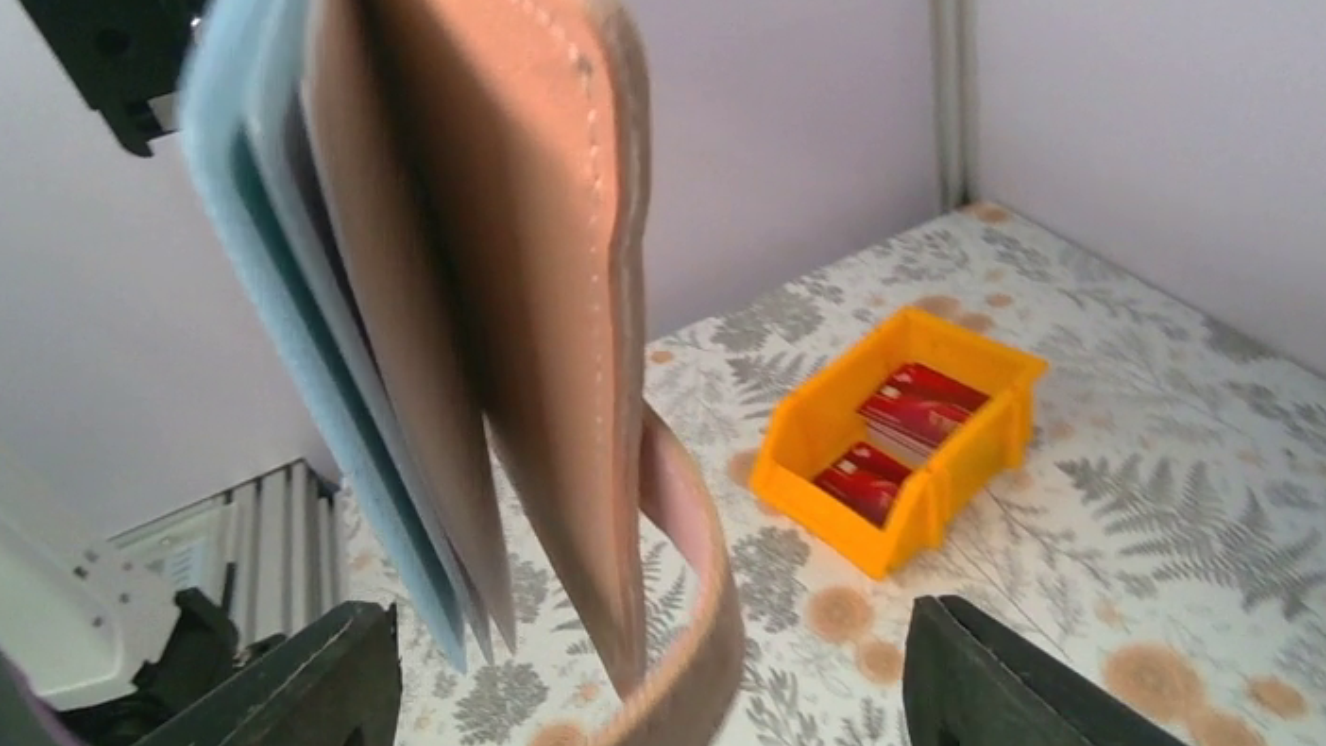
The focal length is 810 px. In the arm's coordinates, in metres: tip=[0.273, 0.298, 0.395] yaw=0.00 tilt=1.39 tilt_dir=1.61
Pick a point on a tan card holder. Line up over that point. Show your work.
Tan card holder: at (476, 63)
Spot straight below the gripper: (660, 643)
Offset right in the image ≈ -0.001 m
Offset up in the image ≈ 0.013 m
Image right, in the arm's axes = (cos(yaw), sin(yaw)) = (cos(0.00), sin(0.00)) = (1.000, 0.000)
Image up, in the arm's axes = (-sin(yaw), cos(yaw)) = (0.000, 1.000)
Move = offset right × image right + offset up × image up = -0.001 × (1.000, 0.000) + 0.013 × (0.000, 1.000) = (-0.001, 0.013) m
Target = tip + move = (0.273, 0.298) + (-0.001, 0.013) = (0.272, 0.311) m
Distance to move = √((-0.001)² + 0.013²) = 0.013 m
Lined up to begin with (within 0.02 m)? 0.013 < 0.02, so yes
